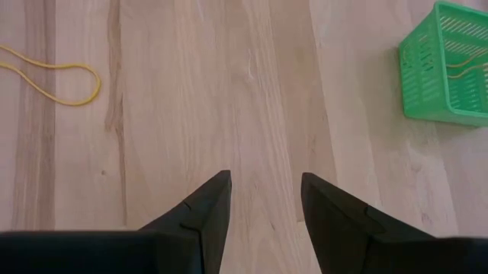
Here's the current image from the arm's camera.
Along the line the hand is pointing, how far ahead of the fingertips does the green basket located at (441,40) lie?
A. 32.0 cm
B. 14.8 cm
B
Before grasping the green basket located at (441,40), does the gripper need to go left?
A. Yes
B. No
B
